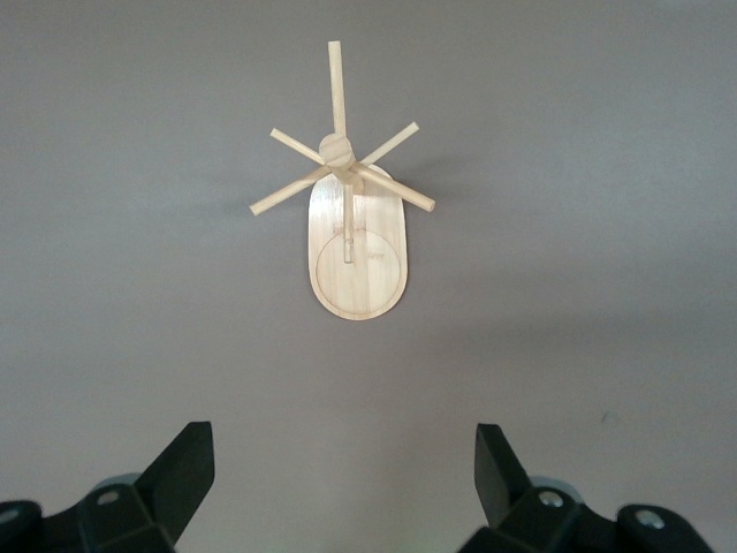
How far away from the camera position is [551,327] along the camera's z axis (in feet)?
2.108

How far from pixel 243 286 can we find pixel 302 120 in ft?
0.810

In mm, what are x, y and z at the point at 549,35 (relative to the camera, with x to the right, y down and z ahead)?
(240, -332, 597)

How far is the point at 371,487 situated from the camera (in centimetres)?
67.5

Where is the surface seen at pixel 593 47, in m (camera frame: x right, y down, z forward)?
(0.300, -0.316, 0.598)

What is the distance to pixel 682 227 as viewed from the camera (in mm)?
625

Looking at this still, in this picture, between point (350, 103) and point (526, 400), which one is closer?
point (350, 103)

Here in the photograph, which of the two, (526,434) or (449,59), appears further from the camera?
(526,434)

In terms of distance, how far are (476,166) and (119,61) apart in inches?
20.13

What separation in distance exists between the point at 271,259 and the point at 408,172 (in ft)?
0.751

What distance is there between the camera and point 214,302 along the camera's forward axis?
0.644 metres

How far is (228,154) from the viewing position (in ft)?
2.034

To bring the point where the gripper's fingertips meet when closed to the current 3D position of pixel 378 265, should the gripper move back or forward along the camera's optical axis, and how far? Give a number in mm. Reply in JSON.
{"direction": "forward", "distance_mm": 461}

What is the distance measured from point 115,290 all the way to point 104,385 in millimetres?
145

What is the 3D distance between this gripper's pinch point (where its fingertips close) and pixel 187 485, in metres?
0.056

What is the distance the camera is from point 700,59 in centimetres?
59.9

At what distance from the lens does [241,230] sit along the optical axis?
63.2cm

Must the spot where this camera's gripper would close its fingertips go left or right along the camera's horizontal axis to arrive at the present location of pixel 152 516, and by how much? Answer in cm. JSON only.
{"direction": "left", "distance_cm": 4.5}

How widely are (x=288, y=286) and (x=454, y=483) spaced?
0.387m

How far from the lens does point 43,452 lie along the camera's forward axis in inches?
26.52

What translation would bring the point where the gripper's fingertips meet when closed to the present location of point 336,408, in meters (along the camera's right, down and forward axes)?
(-0.042, 0.126, 0.496)

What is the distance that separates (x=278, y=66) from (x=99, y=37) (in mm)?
246

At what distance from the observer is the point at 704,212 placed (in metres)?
0.622

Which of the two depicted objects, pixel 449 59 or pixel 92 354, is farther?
pixel 92 354

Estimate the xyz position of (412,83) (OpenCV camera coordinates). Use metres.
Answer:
(0.056, -0.270, 0.606)
